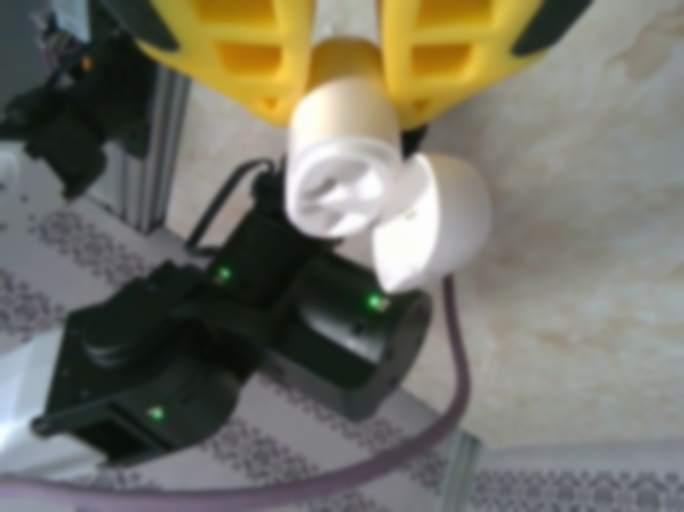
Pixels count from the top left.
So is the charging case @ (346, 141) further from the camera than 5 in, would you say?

Nope.

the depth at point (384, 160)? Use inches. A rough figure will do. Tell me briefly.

Estimated at 3 in.

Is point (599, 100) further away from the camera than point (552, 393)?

Nope.

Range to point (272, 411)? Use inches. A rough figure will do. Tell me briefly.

28 in from the camera.

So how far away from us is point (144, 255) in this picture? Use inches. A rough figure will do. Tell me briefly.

Roughly 28 in.

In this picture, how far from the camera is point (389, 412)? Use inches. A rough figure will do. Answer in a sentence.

Its depth is about 32 in.

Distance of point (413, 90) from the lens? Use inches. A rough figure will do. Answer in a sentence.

The depth is 3 in.

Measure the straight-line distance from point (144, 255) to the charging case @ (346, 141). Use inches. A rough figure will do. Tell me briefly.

About 29 in.

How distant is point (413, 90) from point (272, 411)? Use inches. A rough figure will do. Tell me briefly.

Best guess: 28 in.

